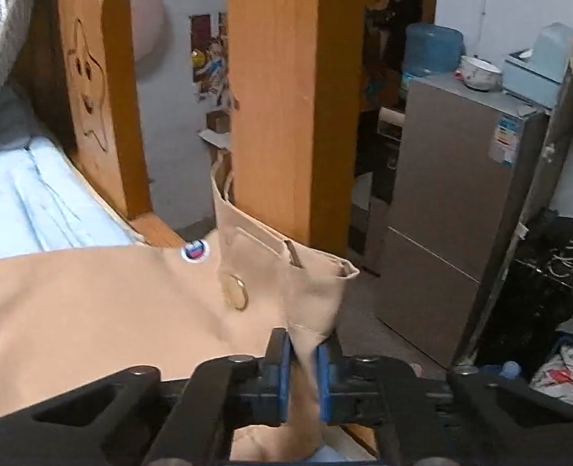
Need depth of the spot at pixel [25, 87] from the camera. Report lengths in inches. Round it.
It's roughly 16 in from the lens.
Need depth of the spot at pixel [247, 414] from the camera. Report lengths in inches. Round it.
It's roughly 4 in from the lens.
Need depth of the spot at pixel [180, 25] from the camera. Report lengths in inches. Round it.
It's roughly 85 in from the lens.
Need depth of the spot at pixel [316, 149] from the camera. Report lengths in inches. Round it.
It's roughly 5 in from the lens.
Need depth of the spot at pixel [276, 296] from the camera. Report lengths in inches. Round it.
It's roughly 6 in from the lens.
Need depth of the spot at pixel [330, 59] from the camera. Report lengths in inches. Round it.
It's roughly 5 in from the lens.
